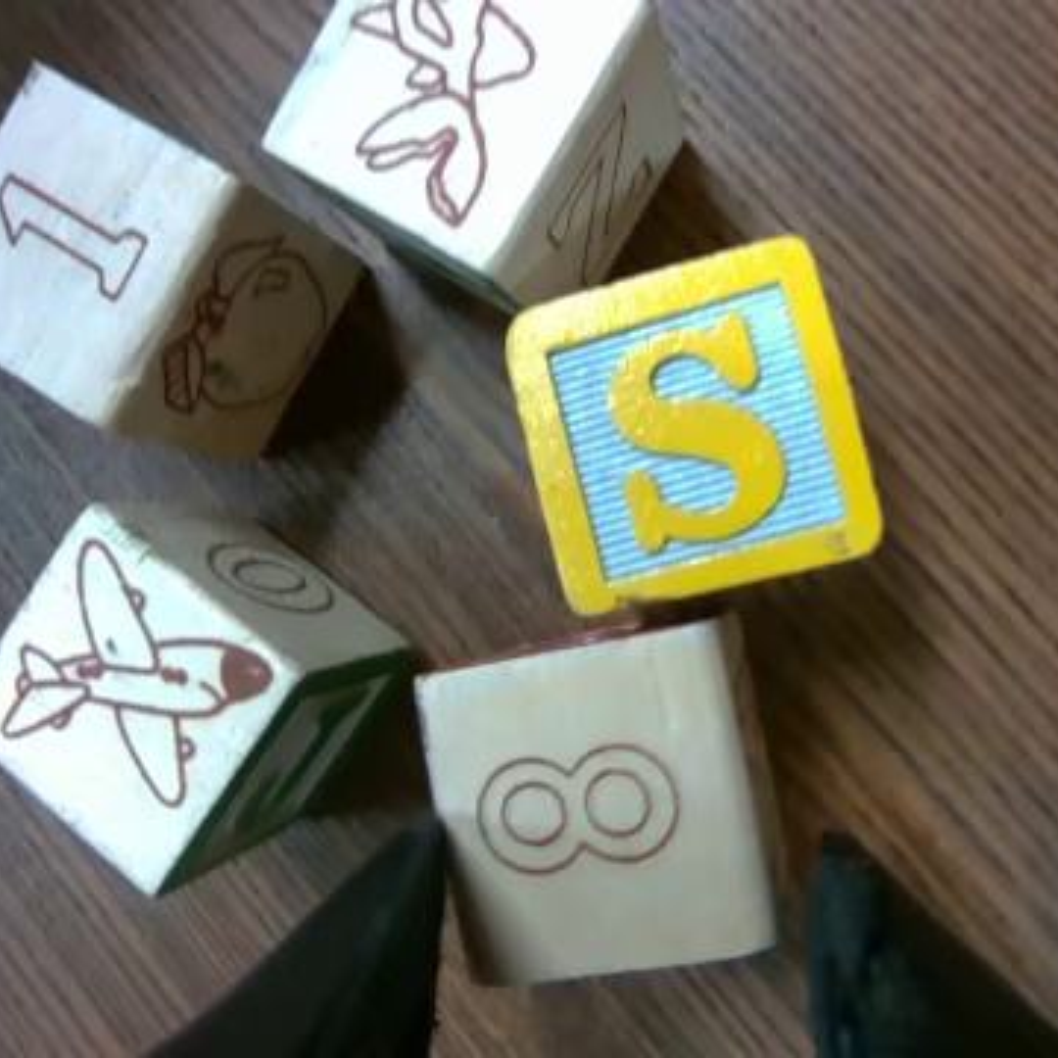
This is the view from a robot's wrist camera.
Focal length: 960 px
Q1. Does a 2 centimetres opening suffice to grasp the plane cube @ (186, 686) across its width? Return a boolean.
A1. false

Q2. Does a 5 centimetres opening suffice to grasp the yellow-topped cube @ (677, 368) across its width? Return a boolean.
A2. true

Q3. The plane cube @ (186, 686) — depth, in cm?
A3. 9.6

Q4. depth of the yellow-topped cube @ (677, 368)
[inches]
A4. 3.5

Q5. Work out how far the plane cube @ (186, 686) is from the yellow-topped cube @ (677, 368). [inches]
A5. 2.3

